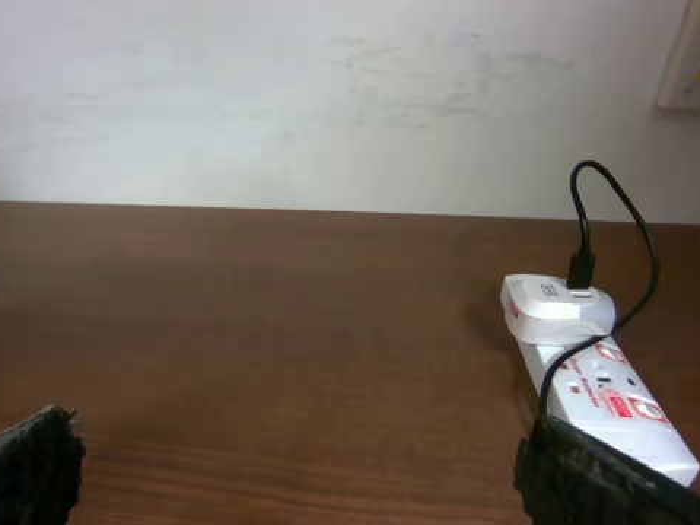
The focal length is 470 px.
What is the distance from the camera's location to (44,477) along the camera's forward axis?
0.078 metres

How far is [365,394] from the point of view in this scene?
0.341m

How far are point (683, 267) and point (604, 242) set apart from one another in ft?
0.247

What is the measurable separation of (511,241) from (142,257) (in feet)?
1.366

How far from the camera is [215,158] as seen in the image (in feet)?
1.945

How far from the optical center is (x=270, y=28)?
0.520 meters

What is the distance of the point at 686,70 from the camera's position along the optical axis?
52.2cm

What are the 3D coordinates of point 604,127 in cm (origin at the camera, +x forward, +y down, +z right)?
(56.4, -15.3, 28.7)

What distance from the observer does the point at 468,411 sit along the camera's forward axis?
332mm

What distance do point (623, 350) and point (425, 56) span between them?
35.4 centimetres

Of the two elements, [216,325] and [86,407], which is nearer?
[86,407]

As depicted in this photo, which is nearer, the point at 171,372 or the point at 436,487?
the point at 436,487

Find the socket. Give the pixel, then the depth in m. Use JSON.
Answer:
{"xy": [600, 394], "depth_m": 0.317}

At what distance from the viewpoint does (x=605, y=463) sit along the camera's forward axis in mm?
75

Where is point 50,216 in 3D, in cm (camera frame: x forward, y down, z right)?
(58.5, -6.1, -39.5)

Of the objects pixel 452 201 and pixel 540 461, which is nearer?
pixel 540 461

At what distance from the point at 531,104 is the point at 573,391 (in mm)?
356

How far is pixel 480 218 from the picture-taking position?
61.7 centimetres
